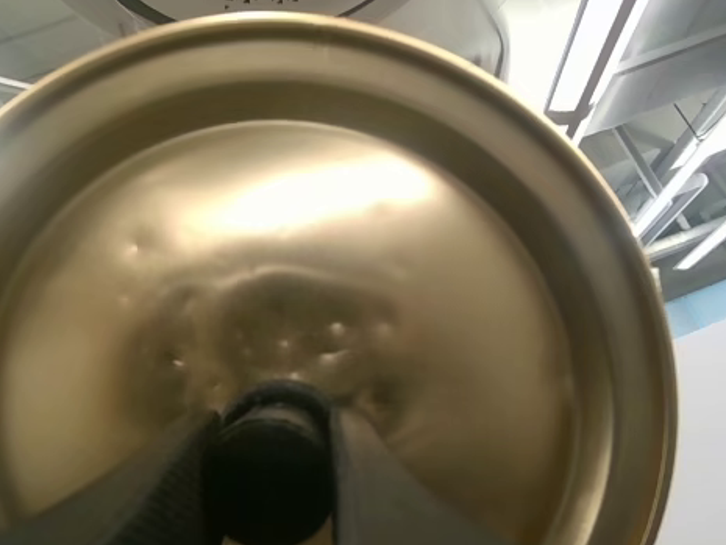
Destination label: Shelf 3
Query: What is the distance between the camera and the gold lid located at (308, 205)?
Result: approx. 14.2 cm
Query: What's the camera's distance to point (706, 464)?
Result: approx. 55.2 cm
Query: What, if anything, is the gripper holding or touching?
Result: A black knob
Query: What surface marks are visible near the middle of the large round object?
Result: The surface shows several small dents and bumps.
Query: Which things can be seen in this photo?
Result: A round gold-coloured metal object, dark gripper parts, ceiling lights and a white wall are in view.
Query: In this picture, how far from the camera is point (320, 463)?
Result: approx. 11.0 cm
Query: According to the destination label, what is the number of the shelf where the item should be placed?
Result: The item should be placed on shelf 3.
